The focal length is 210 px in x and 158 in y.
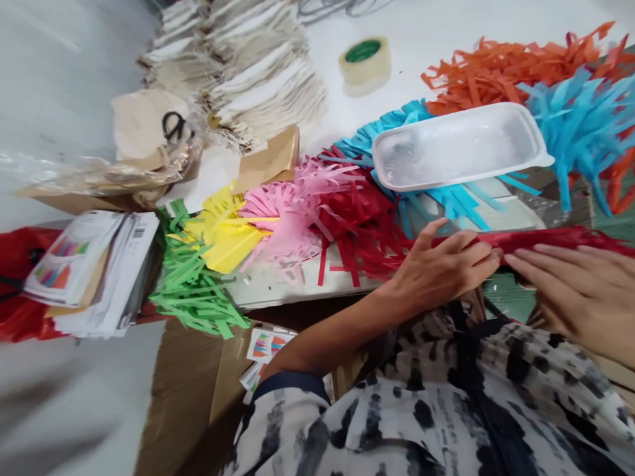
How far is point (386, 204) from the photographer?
0.336m

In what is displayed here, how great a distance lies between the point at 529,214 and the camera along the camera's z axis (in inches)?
10.47

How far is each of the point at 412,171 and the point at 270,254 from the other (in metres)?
0.303

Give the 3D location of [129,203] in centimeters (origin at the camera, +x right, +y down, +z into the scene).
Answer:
(-50.6, -12.5, 64.0)

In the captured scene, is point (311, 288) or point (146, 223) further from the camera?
point (146, 223)

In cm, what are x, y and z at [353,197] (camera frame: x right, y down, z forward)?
(5.9, -8.7, 34.1)

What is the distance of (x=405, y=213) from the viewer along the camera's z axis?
33.5 centimetres

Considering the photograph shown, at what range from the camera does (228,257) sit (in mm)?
424

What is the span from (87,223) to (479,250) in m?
0.803

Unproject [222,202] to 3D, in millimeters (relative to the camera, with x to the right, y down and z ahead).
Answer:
(-216, -110, 522)

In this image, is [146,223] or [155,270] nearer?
[146,223]

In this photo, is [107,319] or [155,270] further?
[155,270]

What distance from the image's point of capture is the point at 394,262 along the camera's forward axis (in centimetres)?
31.8

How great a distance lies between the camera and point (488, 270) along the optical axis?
0.726ft

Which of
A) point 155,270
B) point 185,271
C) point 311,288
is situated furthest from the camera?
point 155,270

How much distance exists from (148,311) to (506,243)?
767 millimetres

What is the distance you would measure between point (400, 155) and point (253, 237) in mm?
320

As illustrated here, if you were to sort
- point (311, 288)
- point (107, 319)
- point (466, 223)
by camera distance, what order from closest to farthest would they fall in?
point (466, 223), point (311, 288), point (107, 319)

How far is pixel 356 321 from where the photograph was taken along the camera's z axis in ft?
0.860

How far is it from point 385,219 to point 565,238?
0.220m

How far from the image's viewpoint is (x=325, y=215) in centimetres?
33.9

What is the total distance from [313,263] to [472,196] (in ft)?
0.970

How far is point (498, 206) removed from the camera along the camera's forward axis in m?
0.281
